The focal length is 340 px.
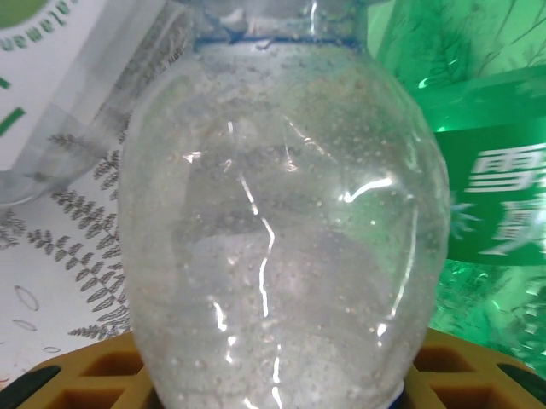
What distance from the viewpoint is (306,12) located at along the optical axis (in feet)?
0.266

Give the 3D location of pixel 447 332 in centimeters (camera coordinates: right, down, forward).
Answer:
(7.9, 5.7, 14.8)

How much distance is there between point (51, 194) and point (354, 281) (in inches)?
4.30

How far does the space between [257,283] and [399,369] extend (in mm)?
30

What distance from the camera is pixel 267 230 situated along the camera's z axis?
0.211 feet

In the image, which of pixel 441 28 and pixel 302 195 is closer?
pixel 302 195

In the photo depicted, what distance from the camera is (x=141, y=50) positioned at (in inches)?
3.97

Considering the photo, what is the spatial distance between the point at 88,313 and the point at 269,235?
11.0 centimetres

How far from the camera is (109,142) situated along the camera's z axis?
4.44 inches

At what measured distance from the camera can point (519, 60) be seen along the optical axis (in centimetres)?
11.1

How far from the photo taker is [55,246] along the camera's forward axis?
125mm

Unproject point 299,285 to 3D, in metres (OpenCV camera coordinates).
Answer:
(0.005, 0.015, 0.060)

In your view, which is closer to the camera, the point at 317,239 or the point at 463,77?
the point at 317,239

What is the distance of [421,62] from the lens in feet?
0.360

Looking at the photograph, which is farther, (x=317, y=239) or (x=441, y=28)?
(x=441, y=28)

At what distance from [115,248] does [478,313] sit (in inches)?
6.09

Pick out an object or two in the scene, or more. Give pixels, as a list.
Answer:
- green bottle (496, 213)
- clear bottle (281, 213)

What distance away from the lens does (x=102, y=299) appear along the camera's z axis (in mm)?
134
